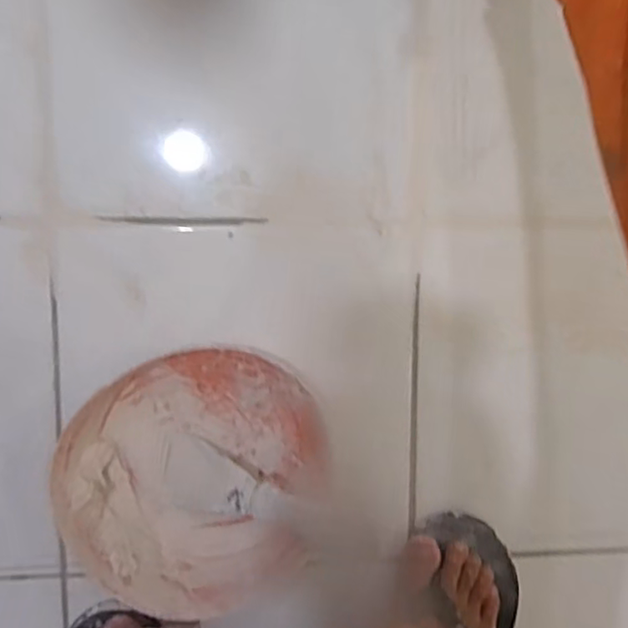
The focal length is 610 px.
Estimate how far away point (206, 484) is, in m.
0.46
